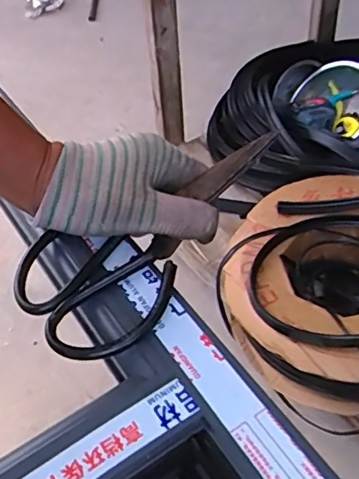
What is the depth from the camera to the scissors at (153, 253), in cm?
38.5
